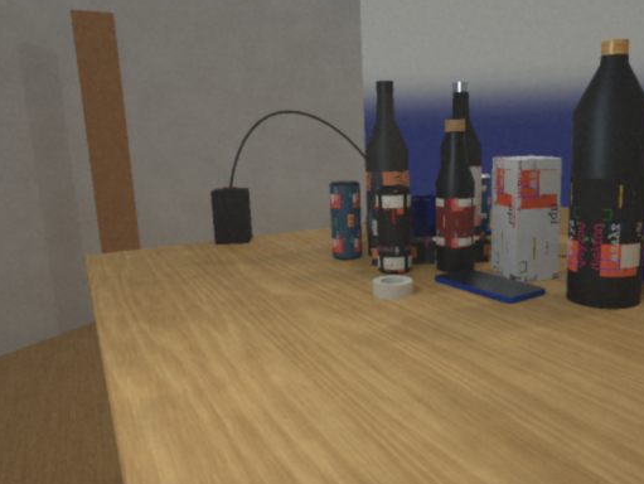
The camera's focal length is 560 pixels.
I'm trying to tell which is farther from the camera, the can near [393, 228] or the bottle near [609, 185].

The can

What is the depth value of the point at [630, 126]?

59.3 centimeters

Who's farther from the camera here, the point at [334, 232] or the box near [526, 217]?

The point at [334, 232]

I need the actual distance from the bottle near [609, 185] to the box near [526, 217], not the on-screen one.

15.3 centimeters

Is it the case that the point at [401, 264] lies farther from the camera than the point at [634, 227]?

Yes

